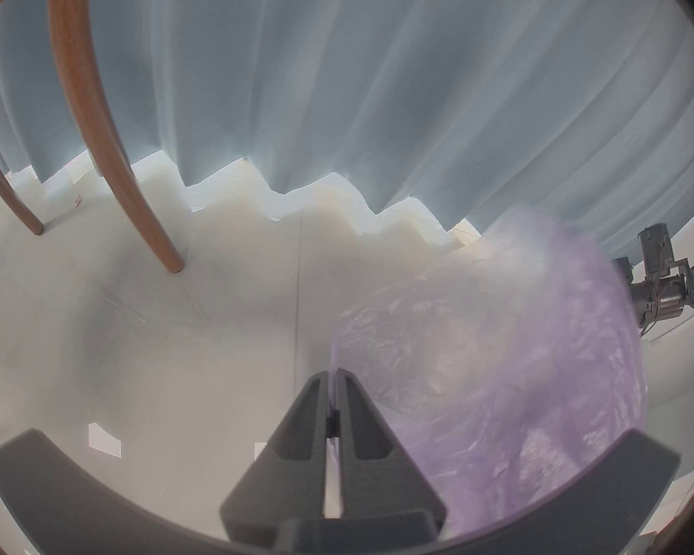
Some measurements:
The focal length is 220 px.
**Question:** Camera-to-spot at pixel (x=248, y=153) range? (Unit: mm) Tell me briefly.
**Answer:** The camera is 348 mm from the spot at pixel (x=248, y=153).

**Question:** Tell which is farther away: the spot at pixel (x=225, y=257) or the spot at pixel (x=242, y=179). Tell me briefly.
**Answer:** That's the spot at pixel (x=242, y=179).

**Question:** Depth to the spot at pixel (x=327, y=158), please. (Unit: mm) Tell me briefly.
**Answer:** Maybe 367 mm.

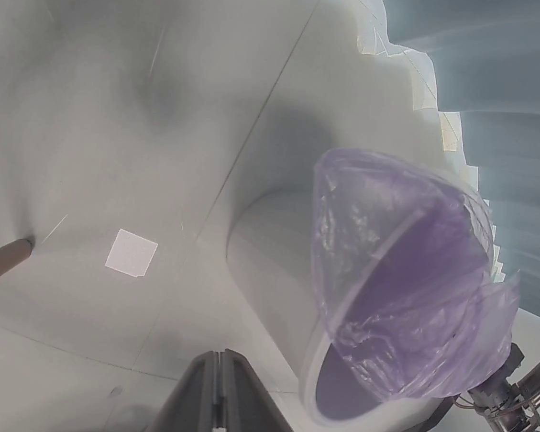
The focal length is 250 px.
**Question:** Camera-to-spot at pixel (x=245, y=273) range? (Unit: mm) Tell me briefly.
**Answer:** The camera is 289 mm from the spot at pixel (x=245, y=273).

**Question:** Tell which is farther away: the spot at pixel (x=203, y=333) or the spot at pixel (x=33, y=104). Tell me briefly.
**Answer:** That's the spot at pixel (x=203, y=333).

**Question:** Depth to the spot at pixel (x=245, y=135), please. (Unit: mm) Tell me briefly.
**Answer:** Maybe 338 mm.

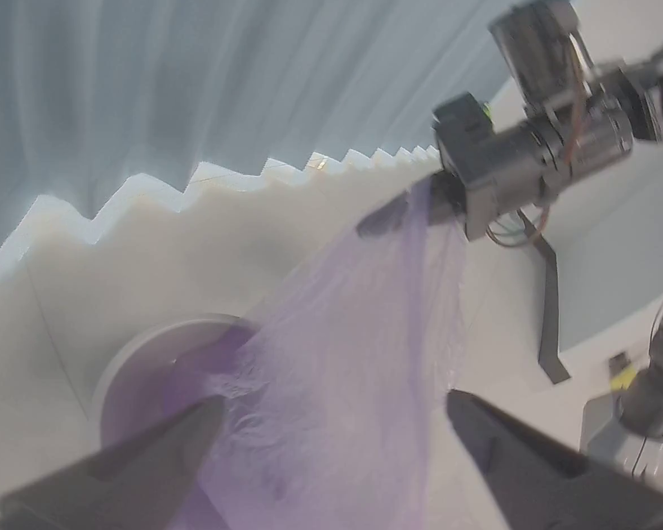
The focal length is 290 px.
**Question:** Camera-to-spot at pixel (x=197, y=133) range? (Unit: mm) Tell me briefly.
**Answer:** The camera is 506 mm from the spot at pixel (x=197, y=133).

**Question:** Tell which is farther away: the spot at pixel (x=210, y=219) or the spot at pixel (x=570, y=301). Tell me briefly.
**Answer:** That's the spot at pixel (x=570, y=301).

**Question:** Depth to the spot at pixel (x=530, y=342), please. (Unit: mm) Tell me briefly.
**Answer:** Maybe 1076 mm.

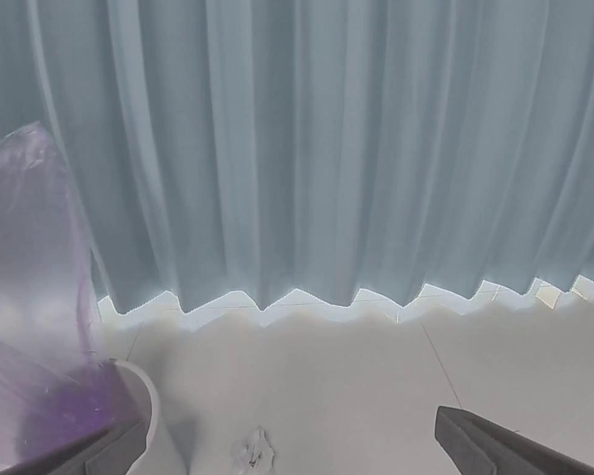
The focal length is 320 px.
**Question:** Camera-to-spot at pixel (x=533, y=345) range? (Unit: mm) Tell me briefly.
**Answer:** The camera is 686 mm from the spot at pixel (x=533, y=345).

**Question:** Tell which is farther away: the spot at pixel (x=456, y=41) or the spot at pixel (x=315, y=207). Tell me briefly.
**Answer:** That's the spot at pixel (x=315, y=207).

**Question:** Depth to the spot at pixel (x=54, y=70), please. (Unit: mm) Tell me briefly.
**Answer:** Maybe 502 mm.

